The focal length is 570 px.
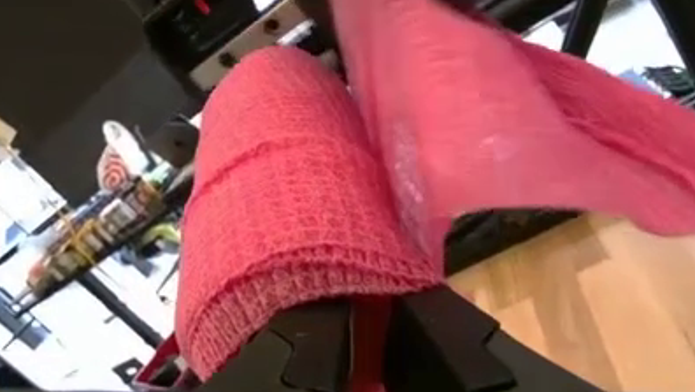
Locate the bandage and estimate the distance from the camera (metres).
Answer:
[297,220], 0.093 metres

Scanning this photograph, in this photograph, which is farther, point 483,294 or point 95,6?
point 95,6

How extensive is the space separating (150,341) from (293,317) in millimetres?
3379

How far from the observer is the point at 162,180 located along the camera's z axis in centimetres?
251.0

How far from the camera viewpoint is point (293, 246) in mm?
88

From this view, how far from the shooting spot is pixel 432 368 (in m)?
0.071

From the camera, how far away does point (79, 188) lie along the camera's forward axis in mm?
3658

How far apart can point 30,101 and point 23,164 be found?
44.6 cm

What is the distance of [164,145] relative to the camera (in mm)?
2463

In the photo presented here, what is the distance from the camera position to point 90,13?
3.268 m

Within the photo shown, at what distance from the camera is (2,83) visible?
135.42 inches

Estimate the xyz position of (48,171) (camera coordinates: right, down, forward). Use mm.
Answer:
(-2002, -164, 3628)

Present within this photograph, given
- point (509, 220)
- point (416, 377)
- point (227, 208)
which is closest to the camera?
point (416, 377)

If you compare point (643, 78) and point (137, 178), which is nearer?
point (643, 78)

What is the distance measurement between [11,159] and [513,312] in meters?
3.911

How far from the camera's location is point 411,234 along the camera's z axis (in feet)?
0.331

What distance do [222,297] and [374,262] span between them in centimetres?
2.5

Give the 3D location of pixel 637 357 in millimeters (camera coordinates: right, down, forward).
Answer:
(215, 120, 439)
